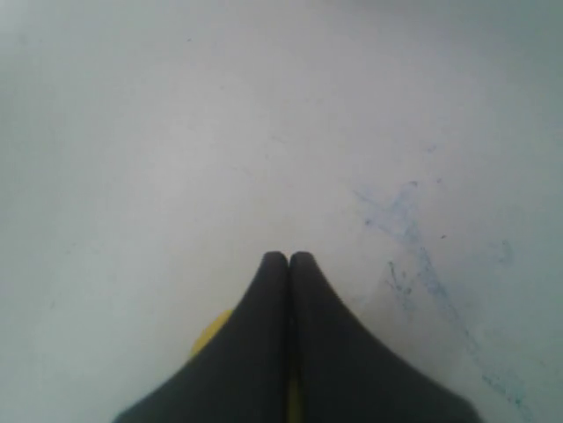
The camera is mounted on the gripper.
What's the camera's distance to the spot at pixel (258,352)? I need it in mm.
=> The camera is 81 millimetres from the spot at pixel (258,352).
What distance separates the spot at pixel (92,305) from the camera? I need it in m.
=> 0.182 metres or so.
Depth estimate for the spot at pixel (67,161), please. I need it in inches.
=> Roughly 8.0 inches.
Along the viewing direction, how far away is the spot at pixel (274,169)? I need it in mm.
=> I'd estimate 185 millimetres.
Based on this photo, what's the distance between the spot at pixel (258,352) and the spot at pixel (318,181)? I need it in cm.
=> My estimate is 10.8 centimetres.
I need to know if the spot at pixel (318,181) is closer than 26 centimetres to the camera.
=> yes
